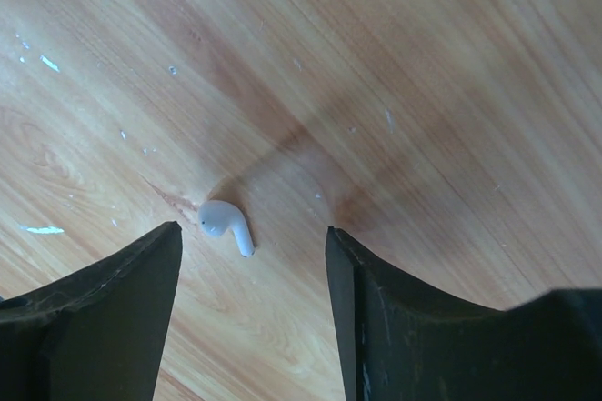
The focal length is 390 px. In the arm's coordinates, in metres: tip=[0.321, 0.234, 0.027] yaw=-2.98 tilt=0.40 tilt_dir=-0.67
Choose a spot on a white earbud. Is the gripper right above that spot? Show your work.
White earbud: at (221, 215)
Where the gripper would land: (261, 211)
Error right in the image ≈ -0.015 m
Error up in the image ≈ 0.000 m
Image right, in the arm's axes = (cos(yaw), sin(yaw)) = (cos(-2.98), sin(-2.98)) = (-0.987, -0.161)
Image up, in the arm's axes = (-sin(yaw), cos(yaw)) = (0.161, -0.987)
Move = error right × image right + error up × image up = -0.015 × (-0.987, -0.161) + 0.000 × (0.161, -0.987) = (0.015, 0.002) m
Goal = tip + move = (0.321, 0.234) + (0.015, 0.002) = (0.336, 0.236) m
Length of the move = √(0.015² + 0.002²) = 0.015 m
Lined up (within 0.02 m)? 0.015 < 0.02, so yes
